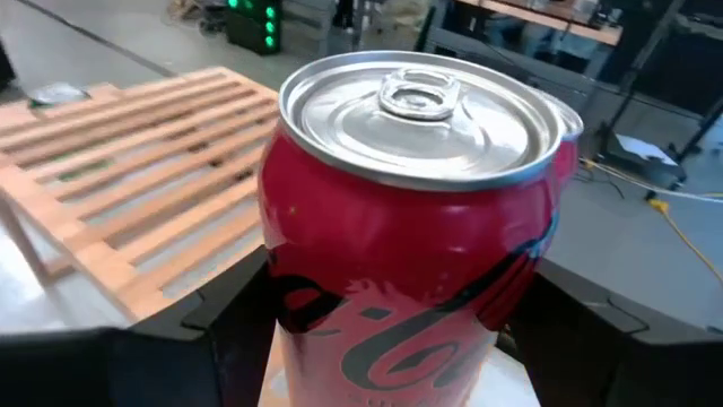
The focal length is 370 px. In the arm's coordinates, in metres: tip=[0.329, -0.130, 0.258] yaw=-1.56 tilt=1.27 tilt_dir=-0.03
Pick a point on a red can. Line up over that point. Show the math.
Red can: at (412, 226)
Where the gripper would land: (395, 265)
Gap right in the image ≈ -0.006 m, ignoring height (the point only appears right of the landing spot because of the viewpoint)
Gap up in the image ≈ -0.026 m, ignoring height (the point only appears above the landing spot because of the viewpoint)
Image right, in the arm's axes = (cos(yaw), sin(yaw)) = (cos(-1.56), sin(-1.56)) = (0.011, -1.000)
Image up, in the arm's axes = (-sin(yaw), cos(yaw)) = (1.000, 0.011)
Move = gap right × image right + gap up × image up = -0.006 × (0.011, -1.000) + (-0.026) × (1.000, 0.011) = (-0.026, 0.006) m
New position = tip + move = (0.329, -0.130) + (-0.026, 0.006) = (0.303, -0.124) m
Length of the move = √((-0.026)² + 0.006²) = 0.027 m
Already lined up (within 0.02 m)? 0.027 ≥ 0.02, so no
